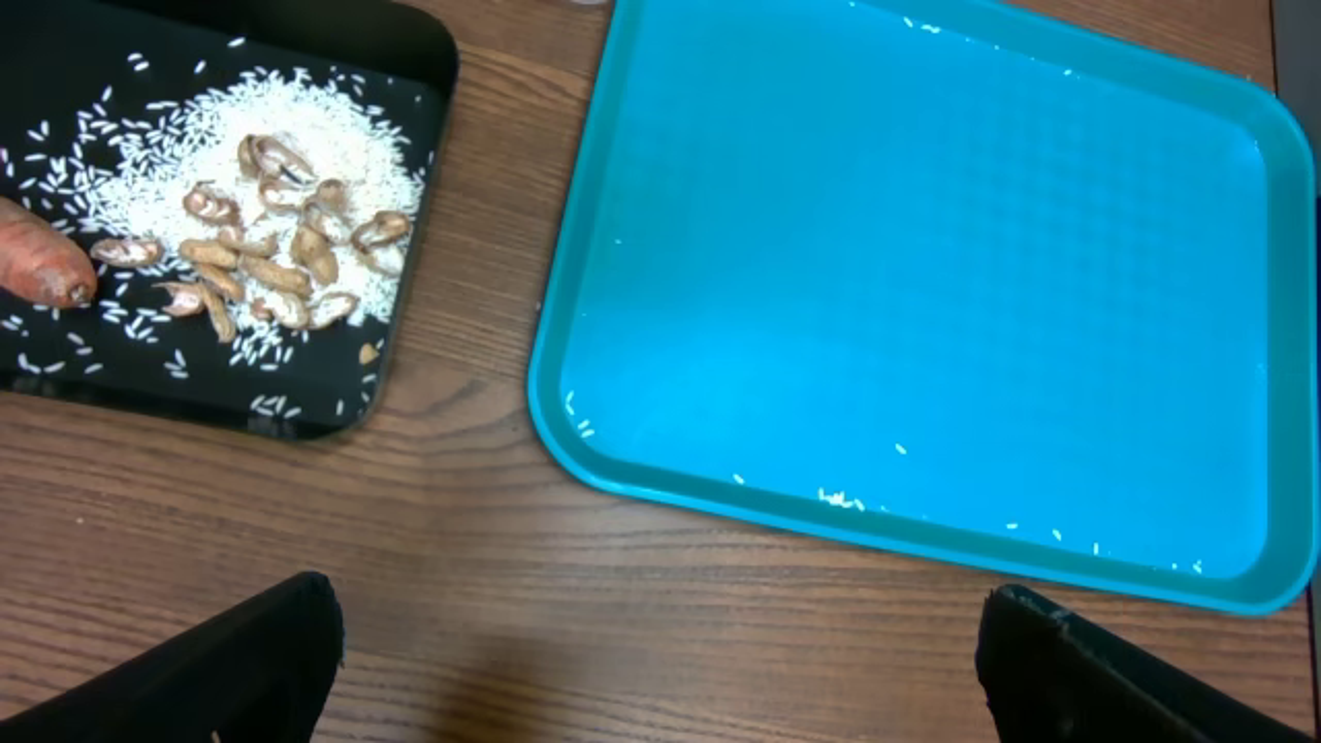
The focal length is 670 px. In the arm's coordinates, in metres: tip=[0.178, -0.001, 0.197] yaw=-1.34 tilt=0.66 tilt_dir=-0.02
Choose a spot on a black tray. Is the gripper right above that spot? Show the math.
Black tray: pixel (124, 382)
Going straight down, the gripper lands at: (570, 533)
Gap right in the picture: about -0.184 m
Gap up in the picture: about 0.061 m
Picture right, in the arm's axes = (cos(yaw), sin(yaw)) = (cos(-1.34), sin(-1.34)) = (0.229, -0.973)
Picture up, in the arm's axes = (-sin(yaw), cos(yaw)) = (0.973, 0.229)
Move = gap right * picture right + gap up * picture up = -0.184 * (0.229, -0.973) + 0.061 * (0.973, 0.229) = (0.017, 0.193) m
Target = tip + move = (0.178, -0.001) + (0.017, 0.193) = (0.195, 0.192) m
Distance to move = sqrt(0.017^2 + 0.193^2) = 0.194 m
Lined up (within 0.02 m)? 0.194 >= 0.02, so no
